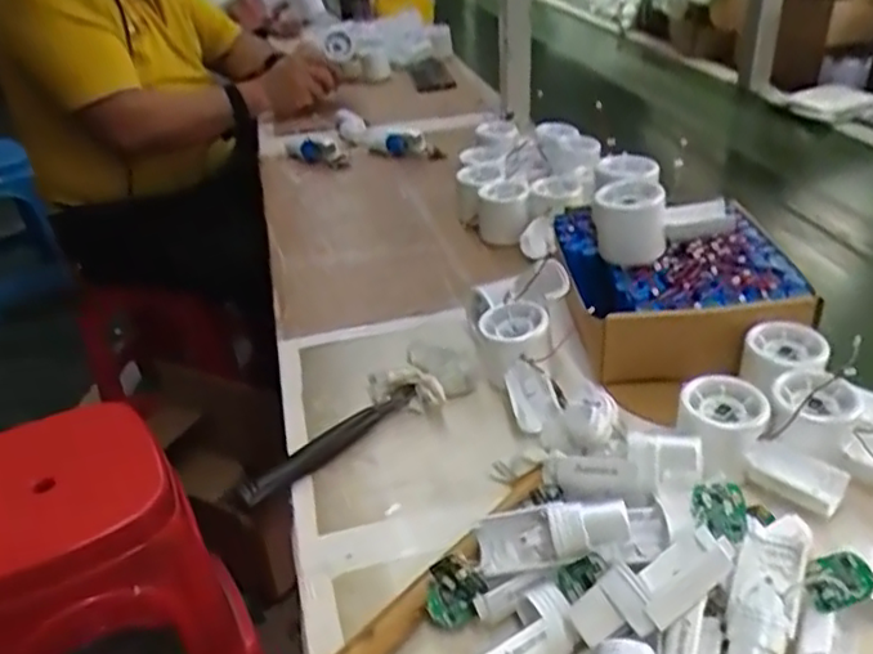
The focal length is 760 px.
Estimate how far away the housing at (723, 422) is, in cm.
54.0
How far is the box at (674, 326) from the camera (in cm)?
69.1
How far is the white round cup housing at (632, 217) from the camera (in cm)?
66.3
